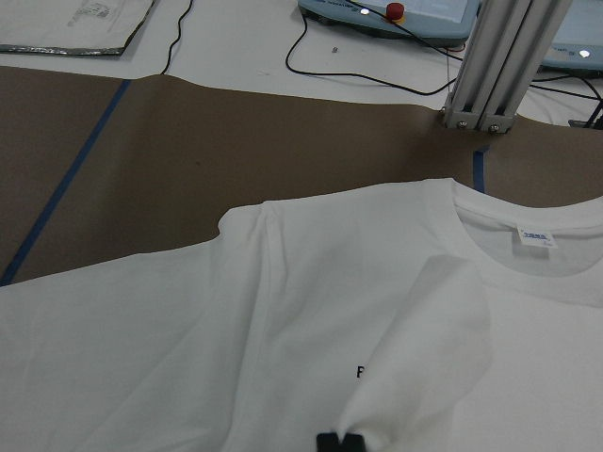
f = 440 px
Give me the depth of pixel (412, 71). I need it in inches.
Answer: 27.6 in or so.
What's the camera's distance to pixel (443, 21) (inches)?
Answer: Approximately 28.8 in.
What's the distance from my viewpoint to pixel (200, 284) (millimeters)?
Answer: Pixel (200, 284) sits about 362 mm away.
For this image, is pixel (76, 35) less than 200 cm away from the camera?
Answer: yep
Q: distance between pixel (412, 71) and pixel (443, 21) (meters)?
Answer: I get 0.117 m.
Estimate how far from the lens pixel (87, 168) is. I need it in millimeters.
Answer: Maybe 436 mm.
